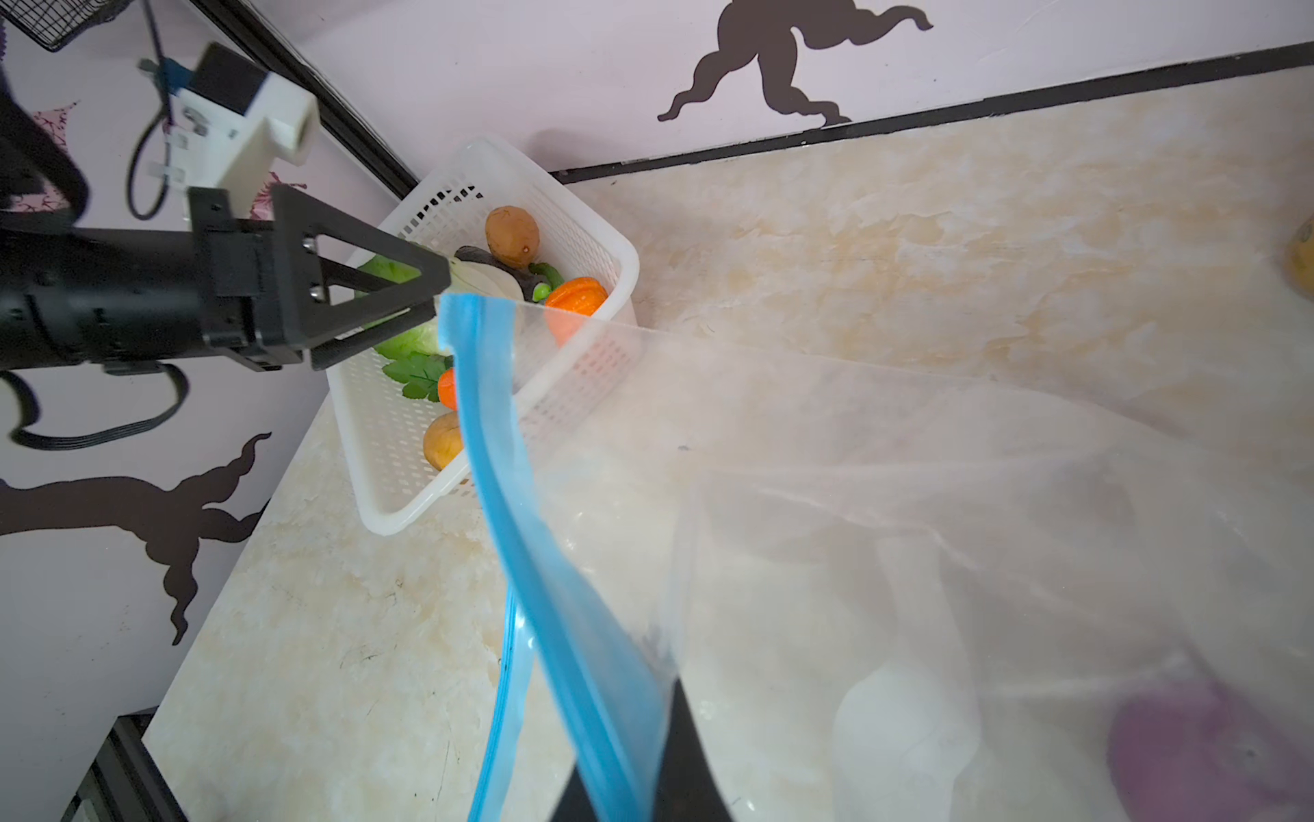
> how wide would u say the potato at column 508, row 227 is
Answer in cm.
5.6 centimetres
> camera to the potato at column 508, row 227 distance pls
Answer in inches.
18.6 inches
